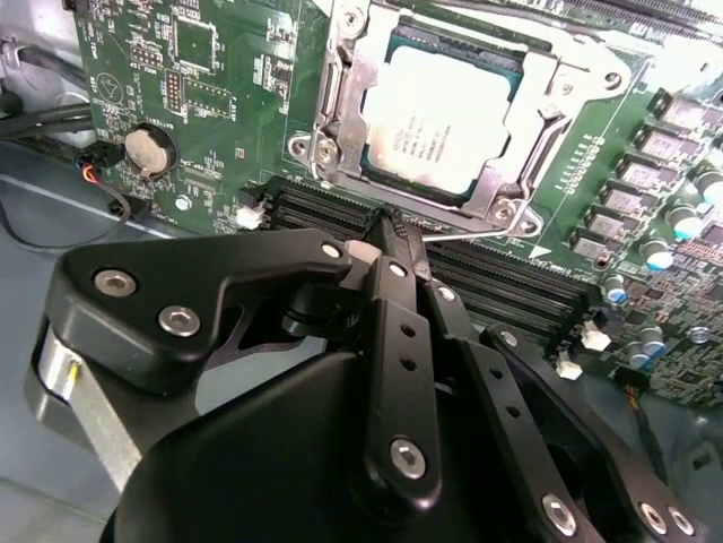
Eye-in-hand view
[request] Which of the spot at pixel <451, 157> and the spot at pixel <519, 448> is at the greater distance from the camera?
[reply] the spot at pixel <451, 157>
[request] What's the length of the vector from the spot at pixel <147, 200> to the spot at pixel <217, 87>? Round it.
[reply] 0.08m
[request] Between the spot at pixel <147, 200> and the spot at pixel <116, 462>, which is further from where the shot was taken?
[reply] the spot at pixel <147, 200>
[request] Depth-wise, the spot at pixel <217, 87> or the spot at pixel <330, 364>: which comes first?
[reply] the spot at pixel <330, 364>
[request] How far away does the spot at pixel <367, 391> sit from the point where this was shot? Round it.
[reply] 0.07m
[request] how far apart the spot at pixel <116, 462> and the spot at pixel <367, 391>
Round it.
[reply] 0.04m
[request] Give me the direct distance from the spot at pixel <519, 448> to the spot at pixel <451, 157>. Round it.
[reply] 0.11m
